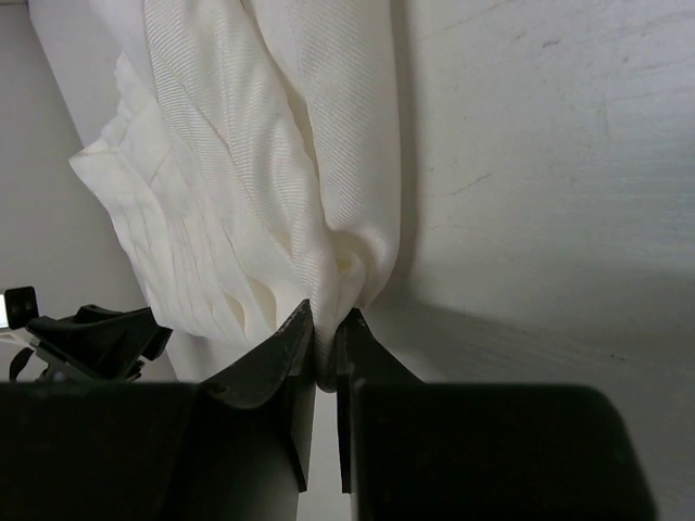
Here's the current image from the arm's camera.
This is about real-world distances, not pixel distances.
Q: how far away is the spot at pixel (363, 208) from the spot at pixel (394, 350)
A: 64mm
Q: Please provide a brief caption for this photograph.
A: Robotic gripper pinching white fabric
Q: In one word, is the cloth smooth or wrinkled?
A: Wrinkled
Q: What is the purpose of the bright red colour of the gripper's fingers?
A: The fingers are black, not red.
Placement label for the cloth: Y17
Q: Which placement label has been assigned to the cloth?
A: The cloth has been assigned the placement label Y17.
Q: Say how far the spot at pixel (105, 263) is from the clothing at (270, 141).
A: 760mm
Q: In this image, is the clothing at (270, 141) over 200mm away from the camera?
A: no
